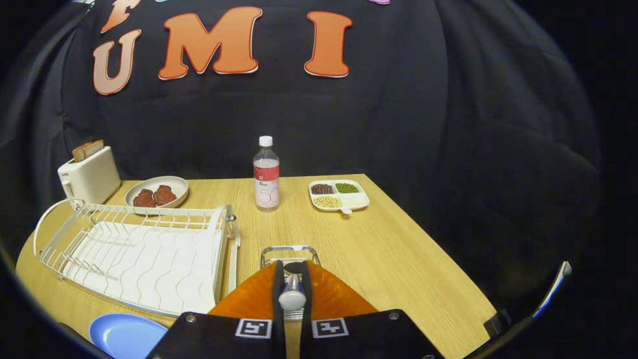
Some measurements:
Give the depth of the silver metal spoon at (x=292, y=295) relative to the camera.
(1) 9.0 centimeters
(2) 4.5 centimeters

1

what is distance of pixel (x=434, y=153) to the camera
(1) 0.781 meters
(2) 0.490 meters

1

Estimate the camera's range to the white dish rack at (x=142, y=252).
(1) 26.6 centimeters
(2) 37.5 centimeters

1

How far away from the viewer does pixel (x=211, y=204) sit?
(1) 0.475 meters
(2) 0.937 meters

1

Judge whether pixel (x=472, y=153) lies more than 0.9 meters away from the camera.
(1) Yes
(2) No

2

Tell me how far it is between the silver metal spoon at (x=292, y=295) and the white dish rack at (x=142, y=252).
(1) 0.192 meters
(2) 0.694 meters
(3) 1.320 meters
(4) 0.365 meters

4

